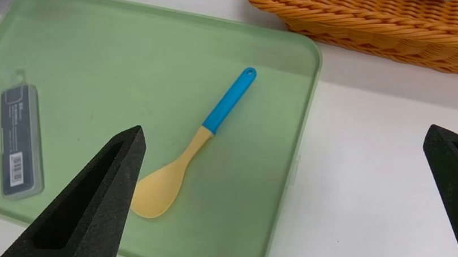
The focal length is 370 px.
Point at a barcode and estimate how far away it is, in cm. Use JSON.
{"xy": [16, 157], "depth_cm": 36.6}
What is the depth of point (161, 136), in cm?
37.4
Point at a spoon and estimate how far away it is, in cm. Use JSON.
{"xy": [159, 186], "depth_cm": 34.9}
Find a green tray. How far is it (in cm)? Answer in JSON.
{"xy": [129, 64], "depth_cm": 41.0}
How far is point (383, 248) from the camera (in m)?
0.318
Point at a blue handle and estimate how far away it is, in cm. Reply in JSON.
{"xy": [245, 79], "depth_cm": 36.5}
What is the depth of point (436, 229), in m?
0.319
